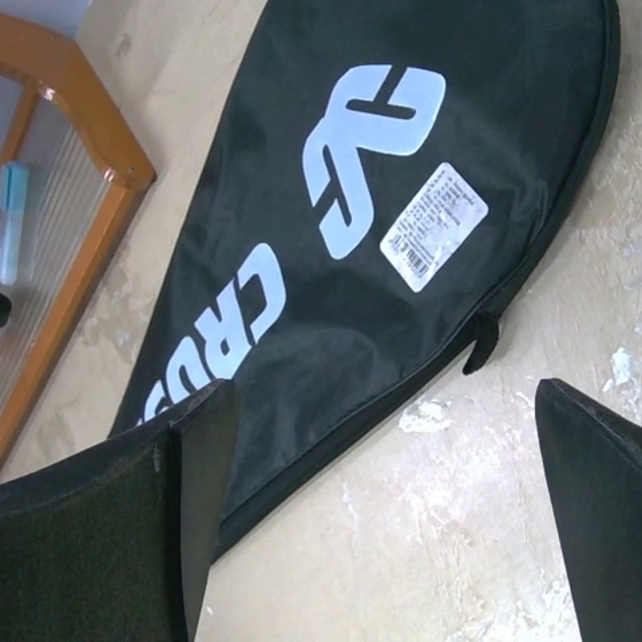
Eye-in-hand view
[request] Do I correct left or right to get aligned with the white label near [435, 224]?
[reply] Easy: right.
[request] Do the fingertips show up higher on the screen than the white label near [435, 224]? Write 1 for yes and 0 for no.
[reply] 0.
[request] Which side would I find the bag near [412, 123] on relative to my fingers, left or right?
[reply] Confirmed: right.
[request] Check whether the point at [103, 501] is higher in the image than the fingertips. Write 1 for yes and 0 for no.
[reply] 0.
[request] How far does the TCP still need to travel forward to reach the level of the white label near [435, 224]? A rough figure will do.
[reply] That'd be 14 cm.
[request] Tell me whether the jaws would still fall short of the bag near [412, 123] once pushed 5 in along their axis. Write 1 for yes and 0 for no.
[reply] 1
